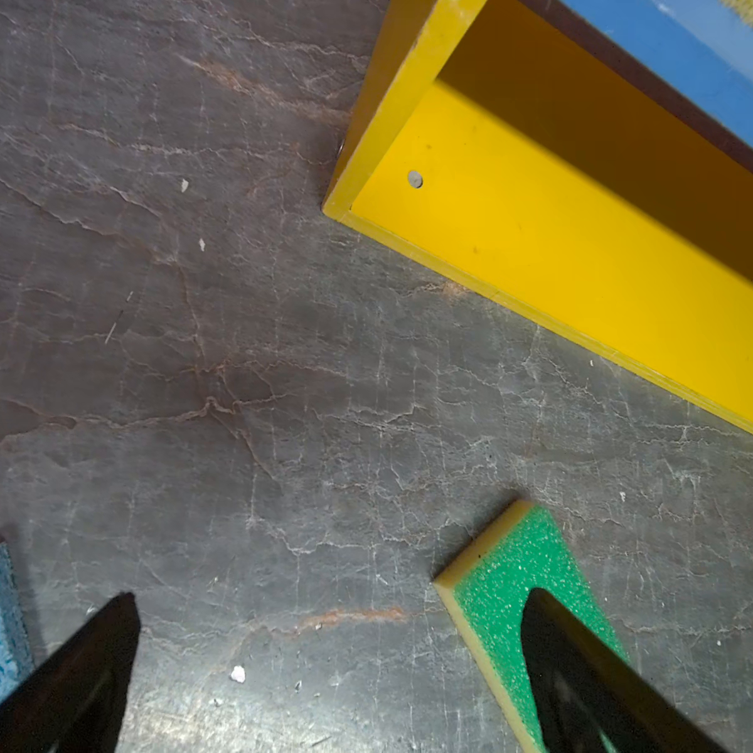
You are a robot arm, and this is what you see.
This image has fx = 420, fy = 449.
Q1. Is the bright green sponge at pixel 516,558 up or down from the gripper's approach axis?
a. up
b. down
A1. b

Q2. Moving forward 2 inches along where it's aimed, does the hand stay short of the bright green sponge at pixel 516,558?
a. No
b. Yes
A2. b

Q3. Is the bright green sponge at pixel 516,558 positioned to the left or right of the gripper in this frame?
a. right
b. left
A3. a

